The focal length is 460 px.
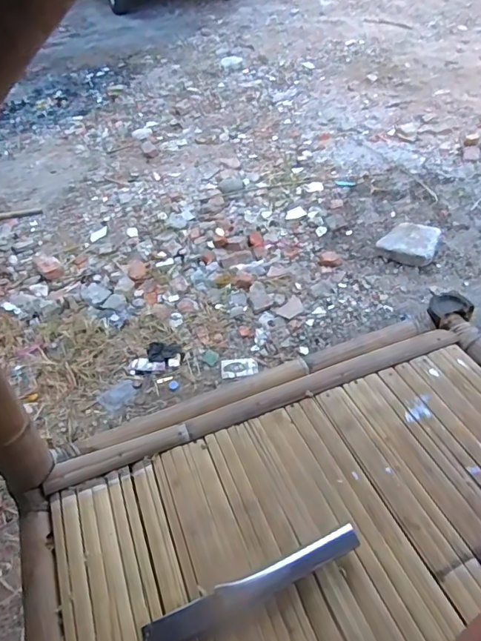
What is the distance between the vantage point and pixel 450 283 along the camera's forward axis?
1690mm

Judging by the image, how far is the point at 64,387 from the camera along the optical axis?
153.4 cm

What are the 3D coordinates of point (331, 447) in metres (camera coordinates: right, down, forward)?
(0.131, 0.184, 0.673)

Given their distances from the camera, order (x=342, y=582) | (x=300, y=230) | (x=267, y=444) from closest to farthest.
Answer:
1. (x=342, y=582)
2. (x=267, y=444)
3. (x=300, y=230)

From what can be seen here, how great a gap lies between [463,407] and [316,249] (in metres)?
1.247

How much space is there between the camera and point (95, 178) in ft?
7.955

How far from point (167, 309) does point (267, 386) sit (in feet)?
3.385

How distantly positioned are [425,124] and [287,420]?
2.318 meters

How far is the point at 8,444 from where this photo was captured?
57.4cm

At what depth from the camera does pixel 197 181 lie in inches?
89.97

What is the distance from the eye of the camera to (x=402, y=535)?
58.8 centimetres

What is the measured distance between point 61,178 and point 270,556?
235.7 centimetres

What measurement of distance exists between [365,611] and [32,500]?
0.455 meters

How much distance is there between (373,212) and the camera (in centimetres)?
200.8

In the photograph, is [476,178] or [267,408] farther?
[476,178]

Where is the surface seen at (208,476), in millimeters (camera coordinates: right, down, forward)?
(-45, 219, 654)

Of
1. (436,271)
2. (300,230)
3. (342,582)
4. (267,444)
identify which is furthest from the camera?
(300,230)

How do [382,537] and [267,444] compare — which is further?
[267,444]

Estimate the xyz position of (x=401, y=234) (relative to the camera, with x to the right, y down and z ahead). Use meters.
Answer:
(0.613, -0.329, 1.782)

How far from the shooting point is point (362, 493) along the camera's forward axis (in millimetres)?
626

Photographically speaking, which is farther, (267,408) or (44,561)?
(267,408)

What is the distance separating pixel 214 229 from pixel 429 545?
159.7 cm

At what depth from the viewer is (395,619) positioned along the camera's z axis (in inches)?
20.62
